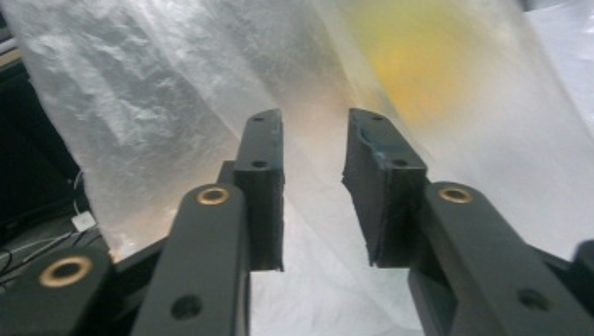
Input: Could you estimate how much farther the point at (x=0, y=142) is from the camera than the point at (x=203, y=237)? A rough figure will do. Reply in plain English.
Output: The point at (x=0, y=142) is more remote from the camera than the point at (x=203, y=237) by 124 centimeters.
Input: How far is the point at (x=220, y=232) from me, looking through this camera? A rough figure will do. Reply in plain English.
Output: The estimated depth of the point at (x=220, y=232) from the camera is 7 centimeters.
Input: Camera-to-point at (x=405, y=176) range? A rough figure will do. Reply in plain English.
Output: The distance between the lens and the point at (x=405, y=176) is 8 centimeters.
